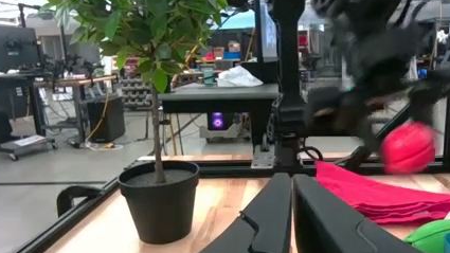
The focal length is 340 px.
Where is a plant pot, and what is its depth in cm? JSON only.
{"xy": [159, 202], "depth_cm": 49.2}
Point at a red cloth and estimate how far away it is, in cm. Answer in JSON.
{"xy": [392, 204], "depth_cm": 57.5}
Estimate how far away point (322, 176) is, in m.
0.709
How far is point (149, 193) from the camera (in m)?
0.486
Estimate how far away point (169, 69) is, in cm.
49.0
